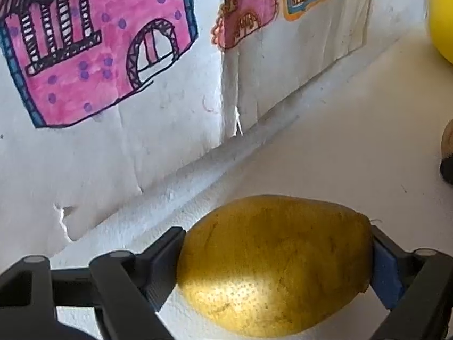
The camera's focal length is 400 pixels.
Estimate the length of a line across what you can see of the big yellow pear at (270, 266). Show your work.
True size ≈ 6.5 cm
Edge pixels: (179, 256), (369, 278)
Size in the image = sqrt((369 - 179)^2 + (278 - 256)^2) = 191 px
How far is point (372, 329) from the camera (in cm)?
15.0
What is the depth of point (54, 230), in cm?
11.9
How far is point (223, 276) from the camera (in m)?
0.119
